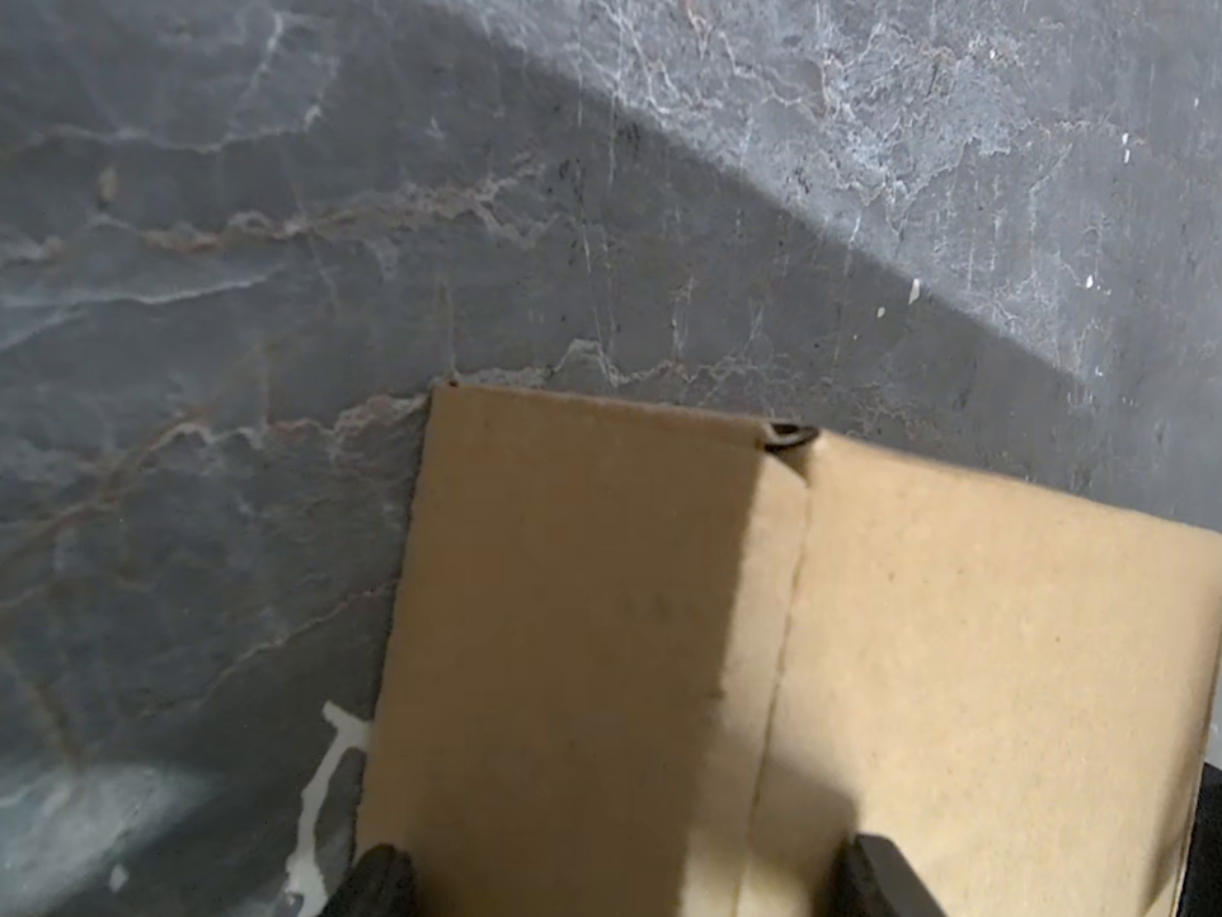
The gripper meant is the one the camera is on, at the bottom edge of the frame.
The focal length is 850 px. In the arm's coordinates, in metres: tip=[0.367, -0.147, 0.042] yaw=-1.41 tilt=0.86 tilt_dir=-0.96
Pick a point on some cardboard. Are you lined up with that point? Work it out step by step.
Cardboard: pixel (742, 640)
Going straight down, the gripper lands at: (626, 902)
Error right in the image: about -0.005 m (measured in the arm's xy plane; from this camera angle, the point appears right of the landing spot)
Error up in the image: about 0.035 m
Image right, in the arm's axes = (cos(yaw), sin(yaw)) = (cos(-1.41), sin(-1.41)) = (0.160, -0.987)
Image up, in the arm's axes = (-sin(yaw), cos(yaw)) = (0.987, 0.160)
Move = error right * image right + error up * image up = -0.005 * (0.160, -0.987) + 0.035 * (0.987, 0.160) = (0.034, 0.011) m
Target = tip + move = (0.367, -0.147) + (0.034, 0.011) = (0.401, -0.136) m
Length of the move = sqrt(0.034^2 + 0.011^2) = 0.036 m
Lined up (within 0.02 m)? 0.036 >= 0.02, so no
